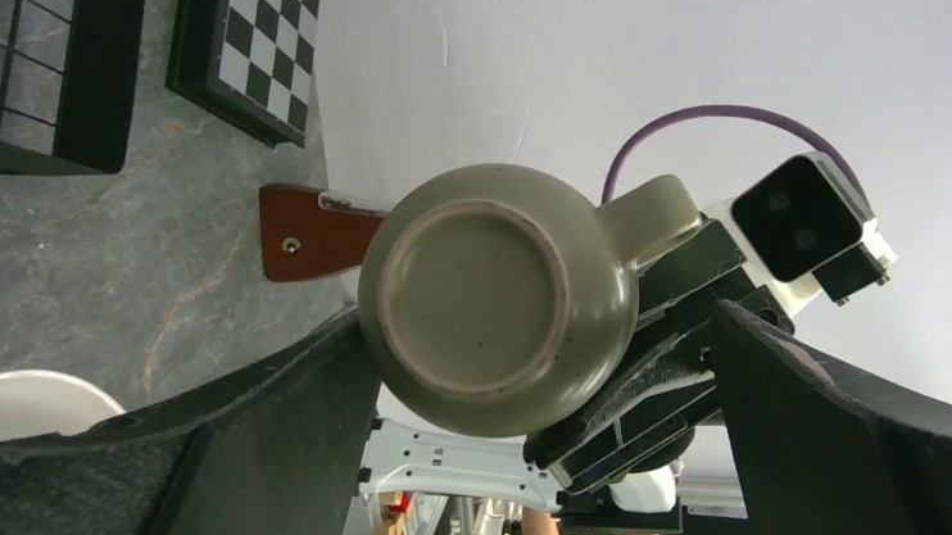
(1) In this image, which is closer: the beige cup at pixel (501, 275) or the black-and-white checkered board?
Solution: the beige cup
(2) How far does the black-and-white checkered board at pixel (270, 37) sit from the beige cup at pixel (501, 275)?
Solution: ~56.4 centimetres
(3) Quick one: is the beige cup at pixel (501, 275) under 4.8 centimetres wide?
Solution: no
